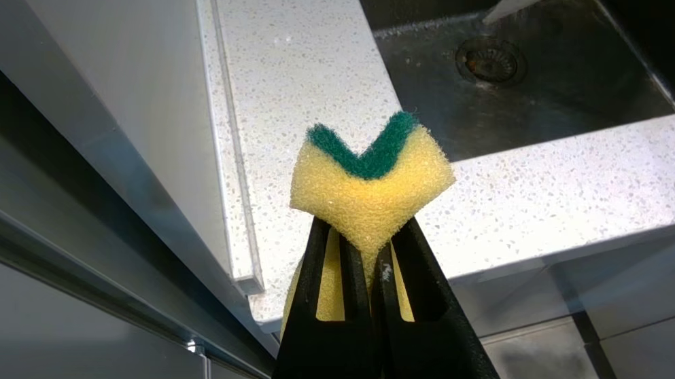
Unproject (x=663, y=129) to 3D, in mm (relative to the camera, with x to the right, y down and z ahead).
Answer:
(299, -55, 410)

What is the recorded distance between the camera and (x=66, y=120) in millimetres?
134

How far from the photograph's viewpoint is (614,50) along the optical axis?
0.78 m

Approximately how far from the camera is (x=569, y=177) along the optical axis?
38.6 centimetres

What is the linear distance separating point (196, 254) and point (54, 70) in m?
0.14

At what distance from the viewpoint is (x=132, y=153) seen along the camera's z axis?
0.16 metres

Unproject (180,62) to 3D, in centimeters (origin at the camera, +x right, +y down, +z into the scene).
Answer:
(-10.0, -8.1, 28.0)

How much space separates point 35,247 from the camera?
155 mm

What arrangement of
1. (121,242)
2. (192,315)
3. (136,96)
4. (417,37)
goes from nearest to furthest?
(136,96) → (121,242) → (192,315) → (417,37)

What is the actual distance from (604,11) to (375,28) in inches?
16.67

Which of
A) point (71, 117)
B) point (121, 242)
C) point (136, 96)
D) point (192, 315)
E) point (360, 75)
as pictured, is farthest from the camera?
point (360, 75)

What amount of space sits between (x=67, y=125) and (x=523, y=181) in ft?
1.15

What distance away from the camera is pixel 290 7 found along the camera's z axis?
0.48m

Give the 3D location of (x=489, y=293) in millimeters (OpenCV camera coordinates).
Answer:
(154, 105, 447)

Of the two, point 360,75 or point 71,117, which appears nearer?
point 71,117

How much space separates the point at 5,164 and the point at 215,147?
0.697 feet

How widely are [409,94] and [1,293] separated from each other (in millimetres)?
655

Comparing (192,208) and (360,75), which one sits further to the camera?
(360,75)

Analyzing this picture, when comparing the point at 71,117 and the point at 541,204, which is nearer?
the point at 71,117

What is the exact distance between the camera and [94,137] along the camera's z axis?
0.14 meters

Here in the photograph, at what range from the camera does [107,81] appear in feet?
0.47

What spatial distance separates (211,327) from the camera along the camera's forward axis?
36.7 centimetres

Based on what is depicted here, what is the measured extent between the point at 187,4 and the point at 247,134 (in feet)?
0.39
